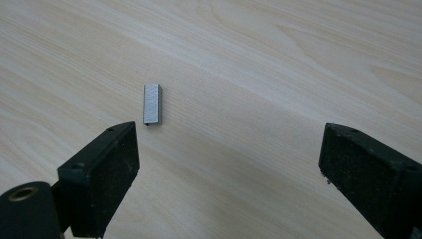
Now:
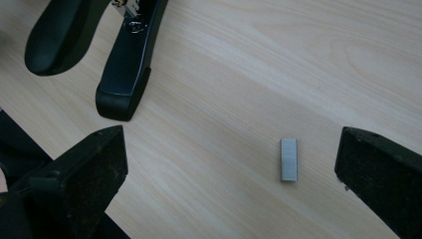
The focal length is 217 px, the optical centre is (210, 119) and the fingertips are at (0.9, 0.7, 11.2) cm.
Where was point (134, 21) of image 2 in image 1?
out of view
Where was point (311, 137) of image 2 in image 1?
[177, 84]
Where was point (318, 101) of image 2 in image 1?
[185, 49]
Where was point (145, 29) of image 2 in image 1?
out of view
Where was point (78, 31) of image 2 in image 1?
out of view
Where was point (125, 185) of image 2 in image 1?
out of view
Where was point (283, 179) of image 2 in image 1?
[145, 123]
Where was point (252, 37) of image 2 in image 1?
out of view
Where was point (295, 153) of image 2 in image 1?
[157, 97]
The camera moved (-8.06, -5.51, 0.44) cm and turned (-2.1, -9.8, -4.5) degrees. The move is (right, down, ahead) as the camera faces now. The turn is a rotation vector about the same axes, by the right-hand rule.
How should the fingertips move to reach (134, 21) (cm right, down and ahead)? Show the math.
Match in image 1: out of view, so can't triangulate
Estimated depth ≈ 23.5 cm
Right of the camera = (x − centre x) × depth ÷ focal length = (134 − 210) × 23.5 ÷ 217 = -8.2 cm
Down from the camera = (y − centre y) × depth ÷ focal length = (21 − 119) × 23.5 ÷ 217 = -10.6 cm
From the fingertips = (right, down, depth) − fingertips = (-8.2, -10.6, 23.5) − (0.9, 0.7, 11.2) = (-9.1, -11.3, 12.3) cm
Between the fingers? no
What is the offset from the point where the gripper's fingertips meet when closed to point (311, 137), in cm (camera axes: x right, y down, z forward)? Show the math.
Match in image 1: (177, 84)
Lens distortion: small
Corrected for the turn = (177, 84) rotated by (2.1, 9.8, 4.5) degrees = (217, 75)
Parallax in x = 217 − 311 = -94 px
Pixels from centre = 217 − 210 = 7 px
Depth = (focal length × move right − pixels from centre × move ahead) ÷ parallax = (217 × (-8.06) − 7 × 0.44) ÷ (-94) = (-1749.02 − 3.08) ÷ (-94) = -1752.1 ÷ (-94) = 18.6 cm
Right of the camera = (x − centre x) × depth ÷ focal length = (311 − 210) × 18.6 ÷ 217 = 8.7 cm
Down from the camera = (y − centre y) × depth ÷ focal length = (137 − 119) × 18.6 ÷ 217 = 1.5 cm
From the fingertips = (right, down, depth) − fingertips = (8.7, 1.5, 18.6) − (0.9, 0.7, 11.2) = (7.8, 0.8, 7.4) cm
Between the fingers? no
